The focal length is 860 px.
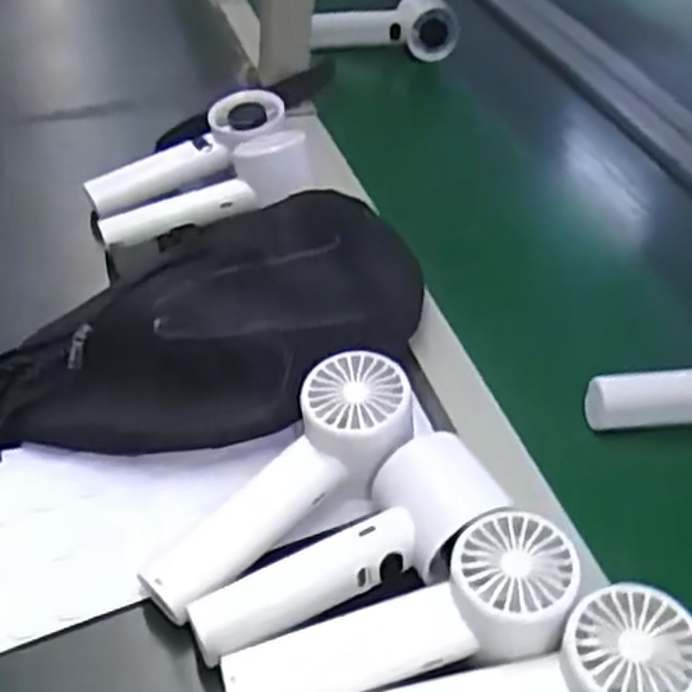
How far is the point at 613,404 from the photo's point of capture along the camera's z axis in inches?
19.13

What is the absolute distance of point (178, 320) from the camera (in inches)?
19.56

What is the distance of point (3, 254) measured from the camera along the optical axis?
0.72 meters

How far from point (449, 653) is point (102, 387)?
0.772 ft

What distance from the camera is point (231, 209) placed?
598 mm

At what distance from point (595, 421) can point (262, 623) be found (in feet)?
0.76

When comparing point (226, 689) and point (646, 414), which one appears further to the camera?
point (646, 414)

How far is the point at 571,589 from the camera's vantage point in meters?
0.35

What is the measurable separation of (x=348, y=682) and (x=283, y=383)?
0.523 ft

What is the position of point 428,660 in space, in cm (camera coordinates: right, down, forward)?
(3.5, 13.4, 36.6)

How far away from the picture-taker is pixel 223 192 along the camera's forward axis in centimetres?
61.7

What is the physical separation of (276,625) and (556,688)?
0.397 feet

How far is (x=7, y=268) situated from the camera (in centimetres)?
72.3

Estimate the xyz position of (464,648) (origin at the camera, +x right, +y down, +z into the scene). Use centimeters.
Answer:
(5.1, 13.0, 36.9)

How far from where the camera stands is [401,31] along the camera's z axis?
89.8 cm

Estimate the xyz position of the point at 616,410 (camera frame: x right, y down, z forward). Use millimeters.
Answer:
(155, 37, 488)

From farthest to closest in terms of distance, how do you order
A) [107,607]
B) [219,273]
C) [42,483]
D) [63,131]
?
[63,131]
[219,273]
[42,483]
[107,607]

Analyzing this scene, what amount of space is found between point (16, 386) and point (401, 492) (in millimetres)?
226

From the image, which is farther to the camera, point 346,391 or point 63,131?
point 63,131

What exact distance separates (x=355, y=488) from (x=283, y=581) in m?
0.07

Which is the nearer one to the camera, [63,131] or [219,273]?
[219,273]

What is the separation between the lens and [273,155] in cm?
60.2

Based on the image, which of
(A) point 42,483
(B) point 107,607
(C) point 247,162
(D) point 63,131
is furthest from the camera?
(D) point 63,131
